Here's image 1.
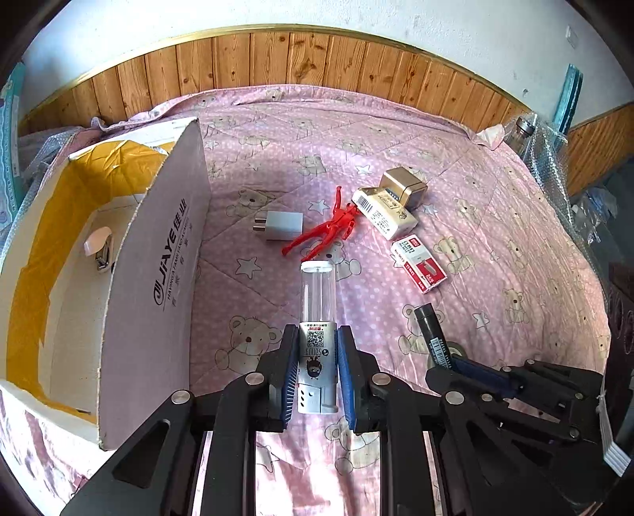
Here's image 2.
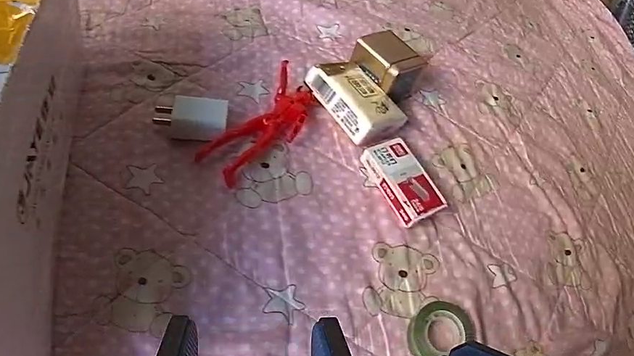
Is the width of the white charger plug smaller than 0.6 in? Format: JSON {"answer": false}
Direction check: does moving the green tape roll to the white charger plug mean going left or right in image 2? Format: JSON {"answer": "left"}
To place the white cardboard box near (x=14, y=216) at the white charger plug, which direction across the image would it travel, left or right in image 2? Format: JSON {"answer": "right"}
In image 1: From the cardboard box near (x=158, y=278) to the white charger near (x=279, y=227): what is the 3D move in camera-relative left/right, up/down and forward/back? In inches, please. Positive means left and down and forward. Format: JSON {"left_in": -2.9, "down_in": -2.1, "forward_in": 4.6}
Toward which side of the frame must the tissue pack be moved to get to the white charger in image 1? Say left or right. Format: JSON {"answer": "left"}
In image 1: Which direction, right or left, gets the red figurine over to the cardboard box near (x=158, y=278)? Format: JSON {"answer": "left"}
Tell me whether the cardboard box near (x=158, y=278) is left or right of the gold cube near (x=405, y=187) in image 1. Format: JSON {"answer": "left"}
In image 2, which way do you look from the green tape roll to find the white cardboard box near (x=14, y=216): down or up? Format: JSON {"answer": "up"}
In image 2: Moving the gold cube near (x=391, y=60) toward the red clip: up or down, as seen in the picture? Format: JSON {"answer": "down"}
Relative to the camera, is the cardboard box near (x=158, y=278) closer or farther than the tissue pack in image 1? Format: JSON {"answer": "closer"}
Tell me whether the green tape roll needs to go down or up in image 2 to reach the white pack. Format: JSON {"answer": "up"}
